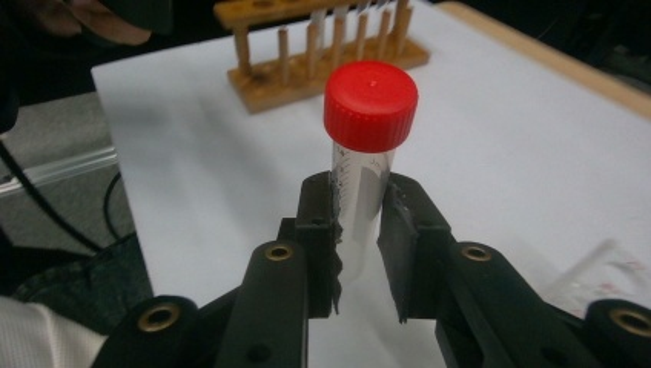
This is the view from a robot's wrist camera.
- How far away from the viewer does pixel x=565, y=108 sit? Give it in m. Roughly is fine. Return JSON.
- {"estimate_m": 0.37}
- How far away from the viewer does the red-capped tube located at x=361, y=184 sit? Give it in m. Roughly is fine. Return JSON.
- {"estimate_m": 0.07}
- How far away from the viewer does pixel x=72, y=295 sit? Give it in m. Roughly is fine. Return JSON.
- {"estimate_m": 0.27}
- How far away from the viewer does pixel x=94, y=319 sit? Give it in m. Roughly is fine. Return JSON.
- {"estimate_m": 0.26}
